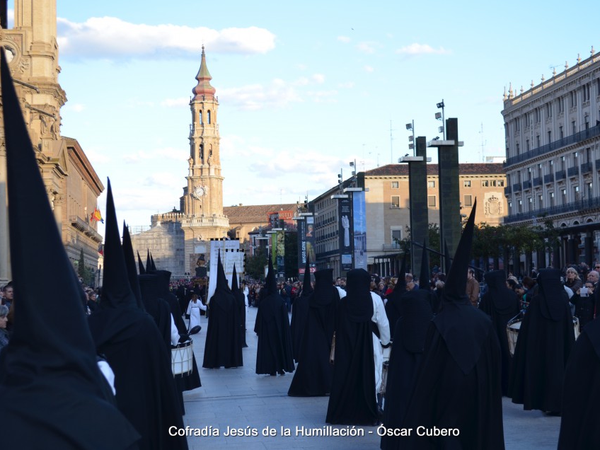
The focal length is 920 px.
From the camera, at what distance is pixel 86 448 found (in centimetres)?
326

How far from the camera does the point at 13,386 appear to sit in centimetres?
331

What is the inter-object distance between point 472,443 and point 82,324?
421 centimetres

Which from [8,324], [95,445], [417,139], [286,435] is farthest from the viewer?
[417,139]

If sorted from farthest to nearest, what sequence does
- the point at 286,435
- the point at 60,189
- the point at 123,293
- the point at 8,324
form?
1. the point at 60,189
2. the point at 286,435
3. the point at 8,324
4. the point at 123,293

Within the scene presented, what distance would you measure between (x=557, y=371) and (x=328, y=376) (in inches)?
147

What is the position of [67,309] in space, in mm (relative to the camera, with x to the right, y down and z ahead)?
(-845, 308, 3366)

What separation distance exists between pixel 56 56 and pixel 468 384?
187 feet

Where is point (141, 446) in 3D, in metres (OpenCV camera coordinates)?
(-1.10, 1.54, 6.40)

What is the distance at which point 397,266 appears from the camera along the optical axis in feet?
238

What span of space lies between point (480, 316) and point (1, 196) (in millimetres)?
30101

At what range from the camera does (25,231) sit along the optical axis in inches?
132

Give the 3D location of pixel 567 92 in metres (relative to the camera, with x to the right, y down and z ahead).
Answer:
(19.32, -9.57, 66.18)

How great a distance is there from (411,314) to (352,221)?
3285 centimetres

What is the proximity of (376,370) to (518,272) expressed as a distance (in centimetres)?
5365

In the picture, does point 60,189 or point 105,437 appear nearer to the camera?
point 105,437

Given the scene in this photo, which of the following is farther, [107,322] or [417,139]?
[417,139]

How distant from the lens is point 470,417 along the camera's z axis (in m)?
6.84

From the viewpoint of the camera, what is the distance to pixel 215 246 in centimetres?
5935

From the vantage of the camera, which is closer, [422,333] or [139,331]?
[139,331]

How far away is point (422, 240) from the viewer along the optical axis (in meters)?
31.2

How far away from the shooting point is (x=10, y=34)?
52.8 metres

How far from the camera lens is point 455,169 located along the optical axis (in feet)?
93.6
